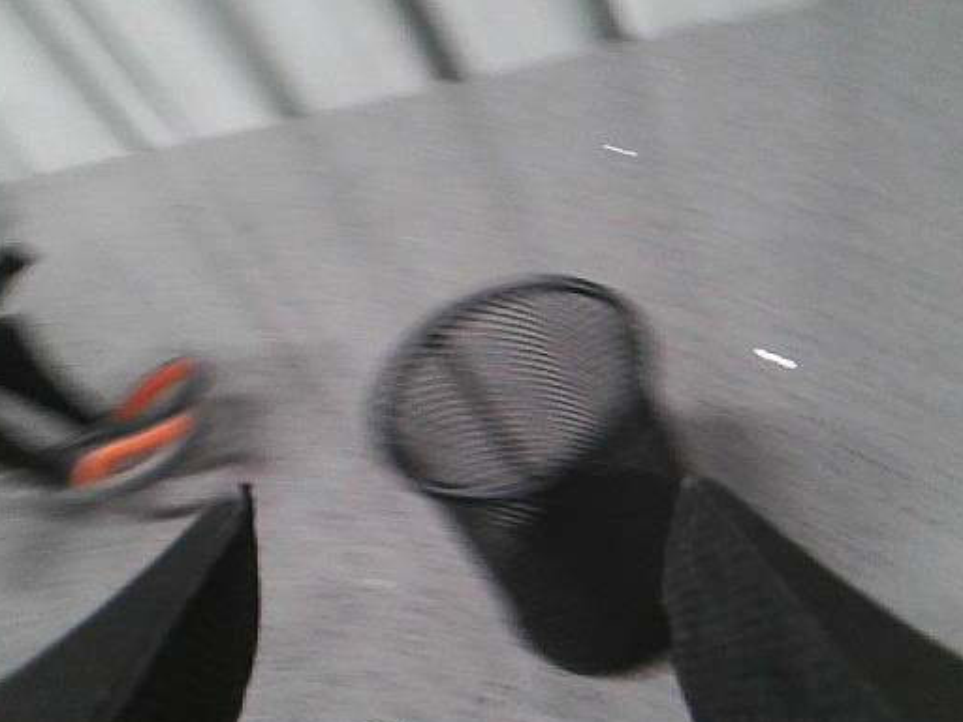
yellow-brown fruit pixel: Can't see any yellow-brown fruit
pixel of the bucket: (523, 440)
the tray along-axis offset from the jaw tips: Tray not found
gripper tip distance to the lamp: Lamp not visible
